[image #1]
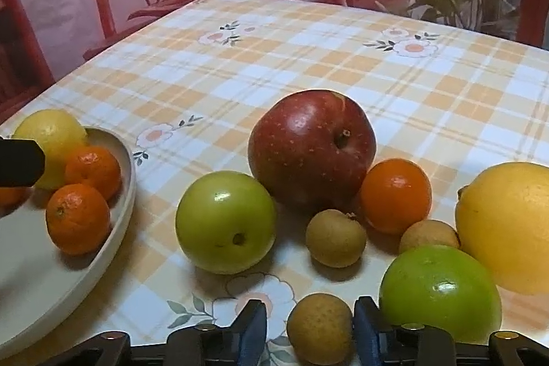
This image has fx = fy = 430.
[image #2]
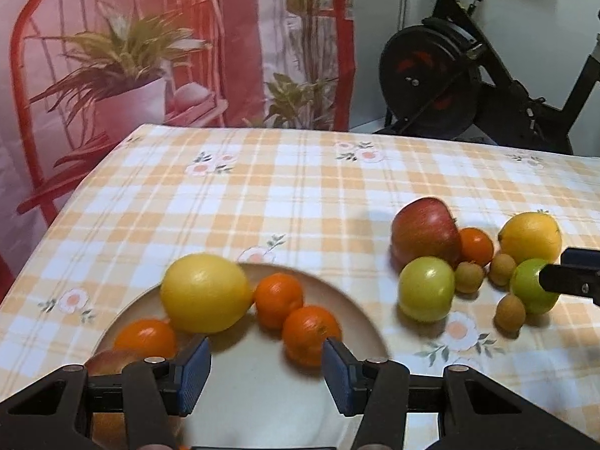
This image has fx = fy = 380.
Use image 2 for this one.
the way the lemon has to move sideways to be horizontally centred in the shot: right.
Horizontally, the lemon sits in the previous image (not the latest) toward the right.
